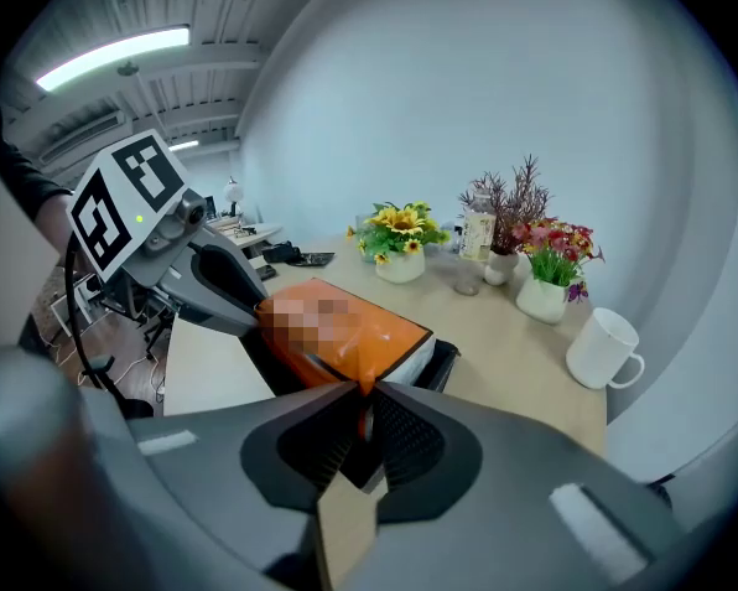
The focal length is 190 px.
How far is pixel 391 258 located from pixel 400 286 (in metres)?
0.07

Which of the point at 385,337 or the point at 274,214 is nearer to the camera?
the point at 385,337

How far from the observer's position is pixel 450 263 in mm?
532

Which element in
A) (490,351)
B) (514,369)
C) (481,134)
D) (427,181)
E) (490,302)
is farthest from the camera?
(427,181)

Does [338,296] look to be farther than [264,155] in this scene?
No

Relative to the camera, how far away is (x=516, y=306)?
0.33 meters

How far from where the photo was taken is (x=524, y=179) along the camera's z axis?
0.903 feet

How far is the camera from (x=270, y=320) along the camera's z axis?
0.16 metres

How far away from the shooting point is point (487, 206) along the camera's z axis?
11.58 inches

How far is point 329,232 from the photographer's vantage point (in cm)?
153.6

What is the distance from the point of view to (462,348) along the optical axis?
0.26 m

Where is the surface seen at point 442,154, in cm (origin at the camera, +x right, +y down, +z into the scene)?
(31.6, -60.6, 65.5)

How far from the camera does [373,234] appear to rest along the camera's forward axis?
40.9cm

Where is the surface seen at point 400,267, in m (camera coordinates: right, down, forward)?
(0.072, -0.065, 0.421)

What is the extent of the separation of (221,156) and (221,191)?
848mm

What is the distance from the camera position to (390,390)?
9.7cm

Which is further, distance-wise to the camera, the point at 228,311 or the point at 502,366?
the point at 502,366

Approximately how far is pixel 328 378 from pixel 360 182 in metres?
1.24

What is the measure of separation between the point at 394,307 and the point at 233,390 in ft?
1.00

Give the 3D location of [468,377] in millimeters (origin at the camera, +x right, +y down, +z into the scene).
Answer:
(133, 110, 221)

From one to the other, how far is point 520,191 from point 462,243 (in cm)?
17.4

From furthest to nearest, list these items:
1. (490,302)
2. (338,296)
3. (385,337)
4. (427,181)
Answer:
(427,181)
(490,302)
(338,296)
(385,337)

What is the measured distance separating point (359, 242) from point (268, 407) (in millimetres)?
394
